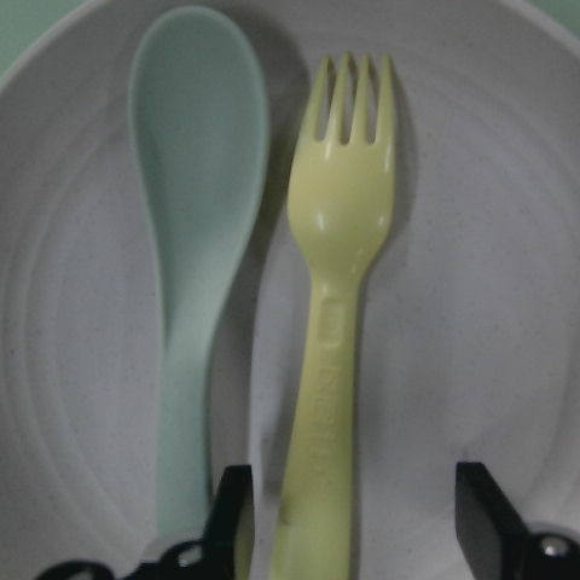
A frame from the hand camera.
> Is the fork near (342, 178) positioned less than 4.9 inches from the arm's fingertips? Reply YES or NO.
YES.
> Which direction, left or right, aligns the end effector with the plate near (528, 332)?
Right.
> So is the grey-green spoon near (197, 91) left of the fingers, or right of them?
Left.
> What's the end-effector-frame vertical offset between the gripper's line and the plate near (528, 332)? Roughly is fine.
Up by 2 inches.
